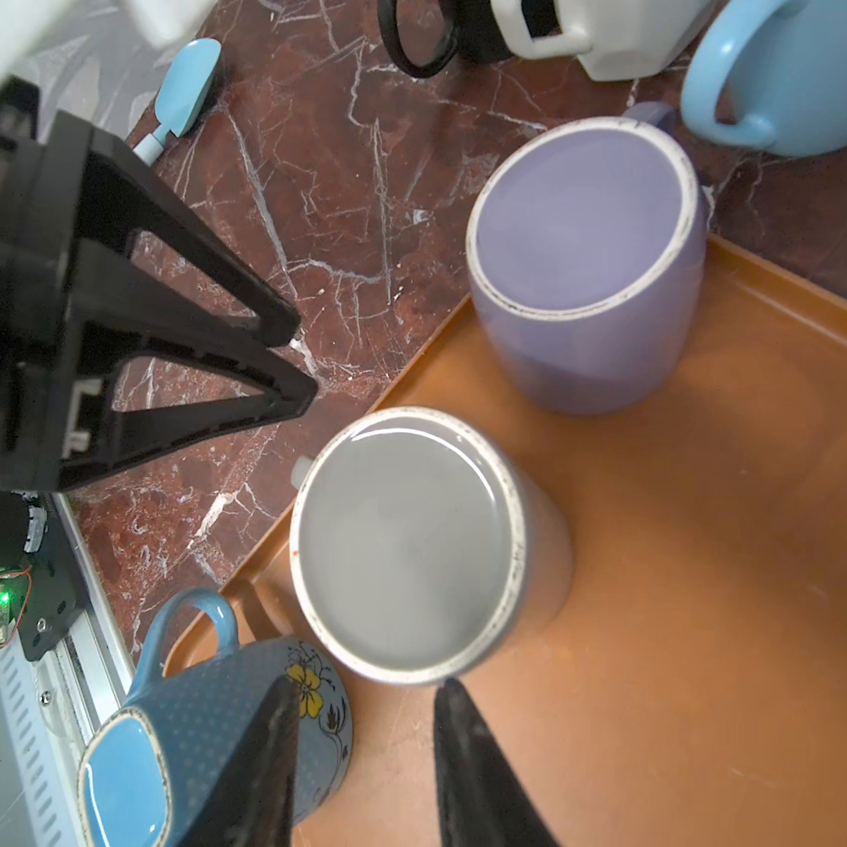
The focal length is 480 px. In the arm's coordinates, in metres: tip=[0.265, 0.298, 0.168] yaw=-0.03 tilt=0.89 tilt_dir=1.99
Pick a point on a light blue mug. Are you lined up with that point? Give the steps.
Light blue mug: pixel (153, 760)
Going straight down, the gripper lands at: (425, 669)
Error right in the image ≈ -0.110 m
Error up in the image ≈ -0.036 m
Image right, in the arm's axes = (cos(yaw), sin(yaw)) = (cos(-0.03), sin(-0.03)) = (1.000, -0.030)
Image up, in the arm's axes = (-sin(yaw), cos(yaw)) = (0.030, 1.000)
Move = error right × image right + error up × image up = -0.110 × (1.000, -0.030) + (-0.036) × (0.030, 1.000) = (-0.111, -0.033) m
New position = tip + move = (0.265, 0.298) + (-0.111, -0.033) = (0.154, 0.265) m
Distance to move = √((-0.111)² + (-0.033)²) = 0.116 m
Lined up (within 0.02 m)? 0.116 ≥ 0.02, so no
